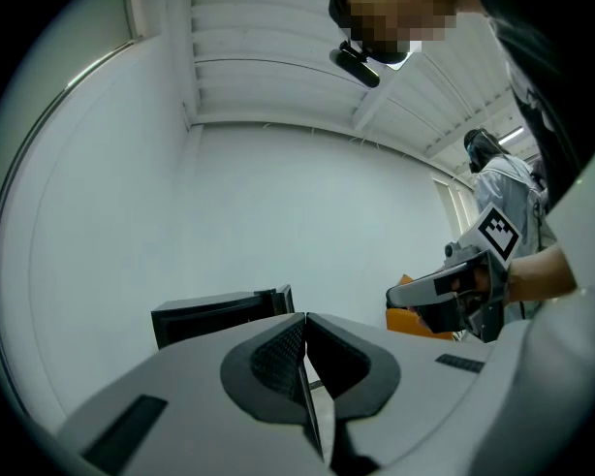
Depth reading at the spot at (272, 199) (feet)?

Estimated at 4.3 feet.

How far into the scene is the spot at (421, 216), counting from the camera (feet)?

Looks like 5.7 feet.

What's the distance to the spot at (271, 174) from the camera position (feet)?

Somewhere near 4.4 feet.

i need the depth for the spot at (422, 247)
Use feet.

Estimated at 5.4 feet.

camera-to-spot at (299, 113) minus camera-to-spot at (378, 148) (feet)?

Estimated -1.3 feet.

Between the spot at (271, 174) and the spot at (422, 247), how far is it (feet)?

Close to 7.0 feet.

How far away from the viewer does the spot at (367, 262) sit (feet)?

4.6 feet or so.

